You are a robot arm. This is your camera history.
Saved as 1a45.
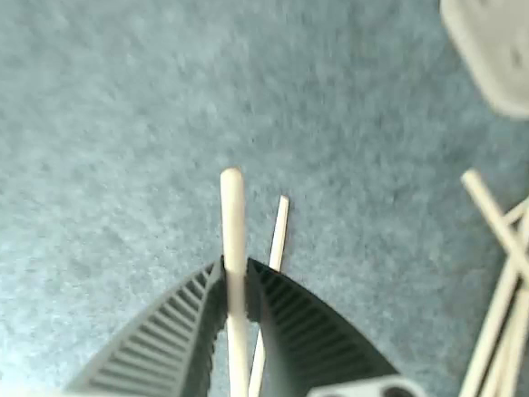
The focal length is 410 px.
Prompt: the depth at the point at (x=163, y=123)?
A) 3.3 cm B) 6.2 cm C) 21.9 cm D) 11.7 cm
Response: C

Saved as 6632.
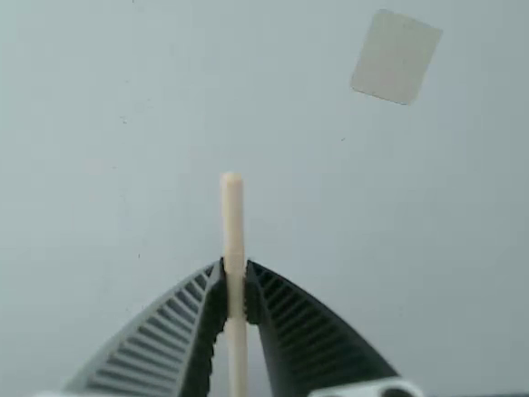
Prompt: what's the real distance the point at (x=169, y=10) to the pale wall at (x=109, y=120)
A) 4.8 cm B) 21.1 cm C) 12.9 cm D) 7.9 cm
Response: D

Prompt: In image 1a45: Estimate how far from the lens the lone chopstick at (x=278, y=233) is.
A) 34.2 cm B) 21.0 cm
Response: B

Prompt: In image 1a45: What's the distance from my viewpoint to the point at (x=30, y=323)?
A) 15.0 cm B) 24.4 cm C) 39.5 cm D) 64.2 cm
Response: B

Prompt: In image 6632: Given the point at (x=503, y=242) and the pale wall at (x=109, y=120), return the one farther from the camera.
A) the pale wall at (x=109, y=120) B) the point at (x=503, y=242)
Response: B

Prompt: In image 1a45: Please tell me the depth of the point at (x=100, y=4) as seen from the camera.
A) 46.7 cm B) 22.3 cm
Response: B

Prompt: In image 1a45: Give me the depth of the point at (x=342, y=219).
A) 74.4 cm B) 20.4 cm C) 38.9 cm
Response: B

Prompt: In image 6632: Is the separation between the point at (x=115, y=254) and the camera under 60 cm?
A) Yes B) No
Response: A

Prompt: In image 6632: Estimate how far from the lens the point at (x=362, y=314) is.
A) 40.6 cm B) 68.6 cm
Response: A

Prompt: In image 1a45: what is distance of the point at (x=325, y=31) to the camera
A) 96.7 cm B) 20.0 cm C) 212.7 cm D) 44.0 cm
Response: B

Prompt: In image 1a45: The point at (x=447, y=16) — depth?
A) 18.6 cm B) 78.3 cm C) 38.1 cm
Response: A

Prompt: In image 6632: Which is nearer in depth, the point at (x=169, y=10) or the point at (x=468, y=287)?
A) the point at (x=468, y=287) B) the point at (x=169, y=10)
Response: B

